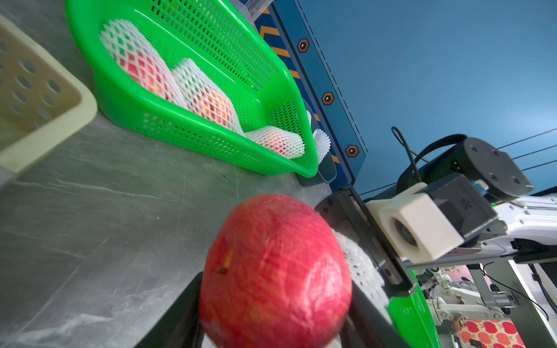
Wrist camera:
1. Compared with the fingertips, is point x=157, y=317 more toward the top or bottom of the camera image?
bottom
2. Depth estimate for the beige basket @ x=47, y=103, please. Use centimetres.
13.8 cm
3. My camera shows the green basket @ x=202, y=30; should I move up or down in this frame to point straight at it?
up
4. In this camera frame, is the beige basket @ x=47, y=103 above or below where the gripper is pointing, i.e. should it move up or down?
up
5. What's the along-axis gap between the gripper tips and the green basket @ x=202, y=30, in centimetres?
34.6 cm
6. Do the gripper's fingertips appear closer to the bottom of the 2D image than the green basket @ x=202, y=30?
yes
